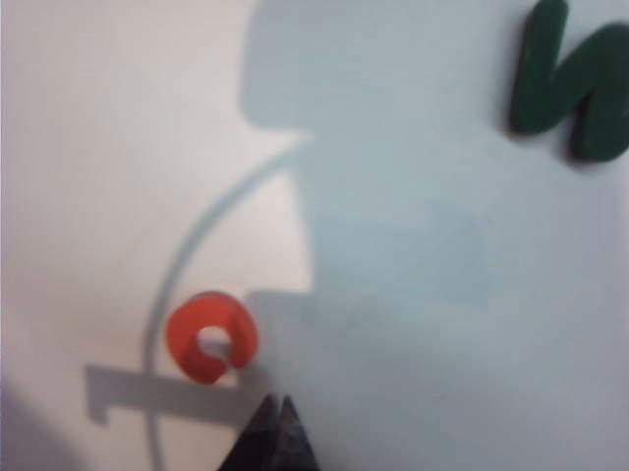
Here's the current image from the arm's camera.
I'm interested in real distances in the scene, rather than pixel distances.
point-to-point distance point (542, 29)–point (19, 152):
0.131 m.
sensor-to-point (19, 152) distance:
0.123 m.
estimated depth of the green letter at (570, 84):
0.084 m.
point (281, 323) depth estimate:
0.114 m.
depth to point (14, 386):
0.140 m.
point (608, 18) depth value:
0.085 m.
